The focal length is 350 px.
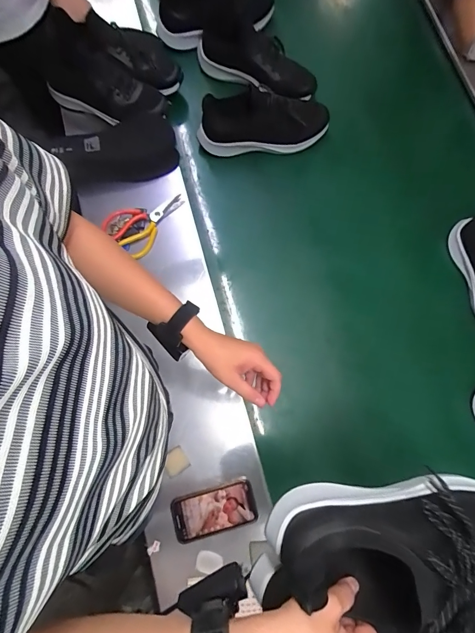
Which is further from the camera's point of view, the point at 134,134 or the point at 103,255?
the point at 134,134

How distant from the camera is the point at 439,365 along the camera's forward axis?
756 mm

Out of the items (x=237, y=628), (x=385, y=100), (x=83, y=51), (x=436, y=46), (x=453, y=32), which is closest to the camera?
(x=237, y=628)

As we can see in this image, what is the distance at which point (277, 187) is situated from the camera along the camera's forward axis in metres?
0.897

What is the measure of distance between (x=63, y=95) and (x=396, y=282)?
90.4 centimetres

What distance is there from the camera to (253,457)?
27.19 inches

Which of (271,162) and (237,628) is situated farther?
(271,162)

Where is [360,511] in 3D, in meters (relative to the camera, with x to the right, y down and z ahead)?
(0.134, 0.212, 0.376)

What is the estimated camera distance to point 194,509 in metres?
0.640

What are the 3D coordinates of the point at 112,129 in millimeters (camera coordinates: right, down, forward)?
(-298, -444, 820)

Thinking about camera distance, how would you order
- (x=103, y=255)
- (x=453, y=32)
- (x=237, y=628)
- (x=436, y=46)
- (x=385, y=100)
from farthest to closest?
(x=385, y=100)
(x=436, y=46)
(x=453, y=32)
(x=103, y=255)
(x=237, y=628)

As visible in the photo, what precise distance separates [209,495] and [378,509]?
359mm

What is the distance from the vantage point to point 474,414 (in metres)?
0.701

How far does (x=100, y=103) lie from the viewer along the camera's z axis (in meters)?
0.777

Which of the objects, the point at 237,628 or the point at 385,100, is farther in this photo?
the point at 385,100

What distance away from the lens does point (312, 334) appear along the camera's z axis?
858 mm

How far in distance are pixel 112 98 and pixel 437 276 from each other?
85.9 centimetres

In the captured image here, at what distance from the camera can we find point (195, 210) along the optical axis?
813 millimetres

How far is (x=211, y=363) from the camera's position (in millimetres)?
445

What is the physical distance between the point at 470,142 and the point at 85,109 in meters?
1.013

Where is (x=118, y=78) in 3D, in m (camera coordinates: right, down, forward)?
(-0.257, -0.514, 0.744)

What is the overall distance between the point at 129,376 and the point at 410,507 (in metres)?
0.334

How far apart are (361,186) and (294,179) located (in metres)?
0.196
